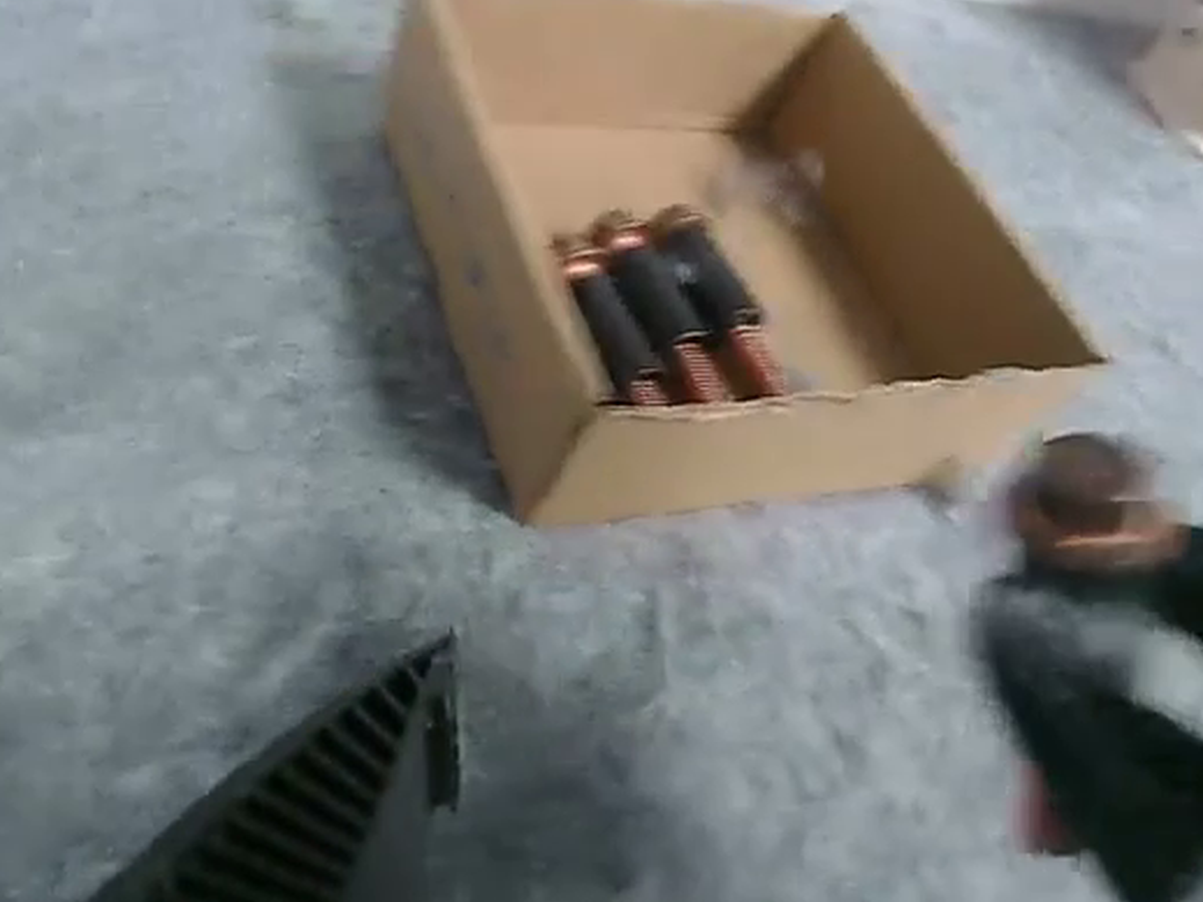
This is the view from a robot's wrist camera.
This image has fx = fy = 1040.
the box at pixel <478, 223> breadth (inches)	6.2
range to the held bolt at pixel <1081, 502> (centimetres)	12.5
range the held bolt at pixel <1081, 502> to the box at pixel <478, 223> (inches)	6.6
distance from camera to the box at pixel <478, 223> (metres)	0.257
